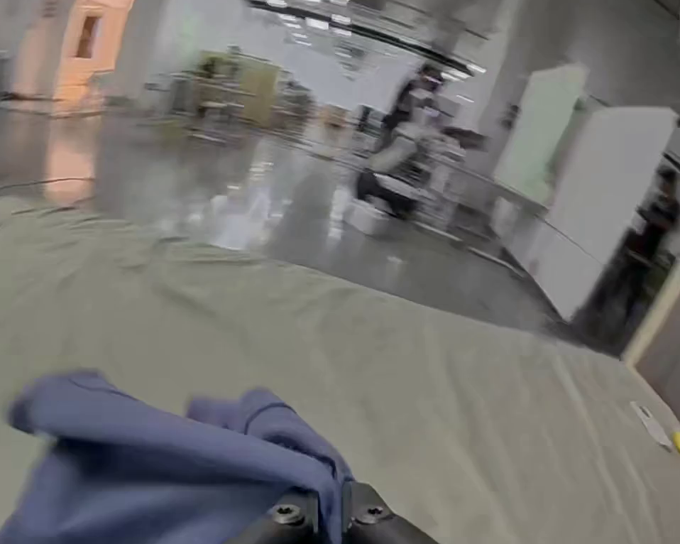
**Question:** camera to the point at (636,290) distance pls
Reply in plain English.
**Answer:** That's 355 cm.

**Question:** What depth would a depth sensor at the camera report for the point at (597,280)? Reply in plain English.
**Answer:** Maybe 247 cm.

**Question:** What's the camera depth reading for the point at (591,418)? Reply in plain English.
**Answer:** I'd estimate 74 cm.

